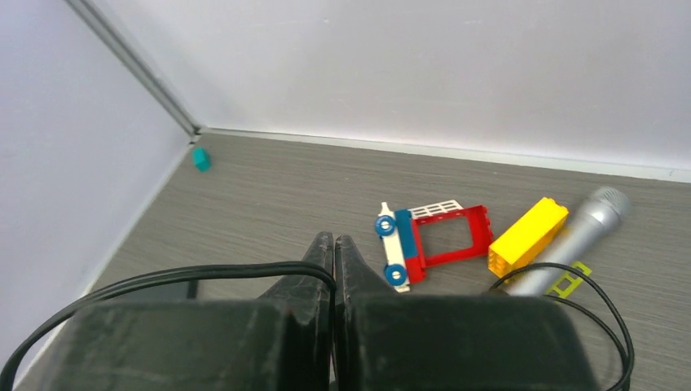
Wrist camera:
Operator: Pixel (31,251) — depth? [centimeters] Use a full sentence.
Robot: The distance from the camera to pixel (31,251) is 65.1 centimeters.
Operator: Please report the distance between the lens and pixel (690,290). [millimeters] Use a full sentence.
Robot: The distance between the lens and pixel (690,290) is 383 millimeters.
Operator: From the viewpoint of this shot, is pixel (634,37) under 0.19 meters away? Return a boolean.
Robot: False
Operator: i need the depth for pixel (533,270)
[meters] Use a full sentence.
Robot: Looking through the camera, pixel (533,270) is about 0.415 meters away.
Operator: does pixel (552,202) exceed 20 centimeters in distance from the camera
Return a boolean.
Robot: True
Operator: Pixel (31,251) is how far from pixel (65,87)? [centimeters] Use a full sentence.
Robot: A string stretched from pixel (65,87) to pixel (31,251) would measure 31.3 centimeters.
